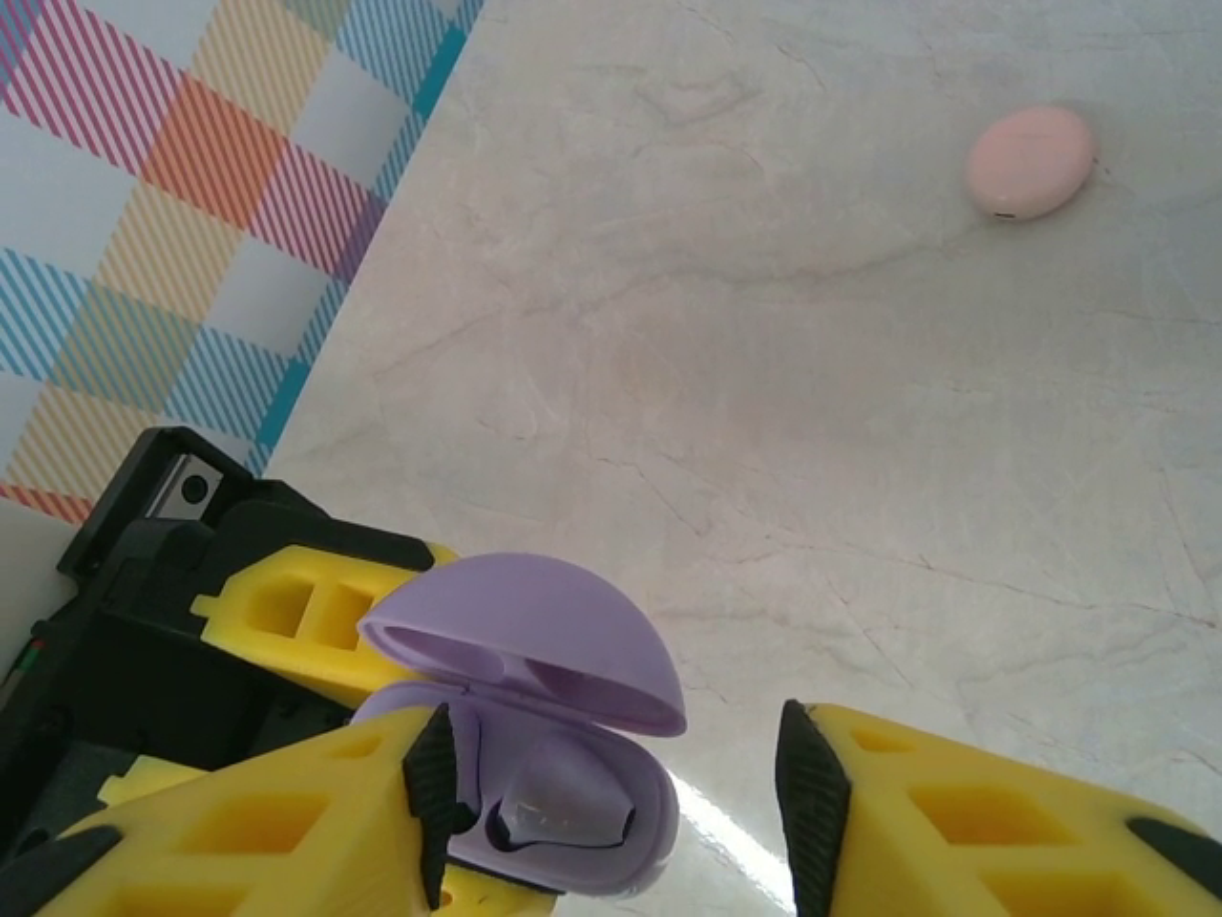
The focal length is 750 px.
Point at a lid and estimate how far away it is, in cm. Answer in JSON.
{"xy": [531, 625], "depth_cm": 9.5}
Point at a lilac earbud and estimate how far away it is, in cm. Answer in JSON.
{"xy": [562, 801], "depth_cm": 9.8}
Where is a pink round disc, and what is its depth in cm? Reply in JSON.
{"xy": [1028, 163], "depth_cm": 32.3}
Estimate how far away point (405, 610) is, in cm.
9.9
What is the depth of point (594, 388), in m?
0.46
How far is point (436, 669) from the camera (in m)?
0.11
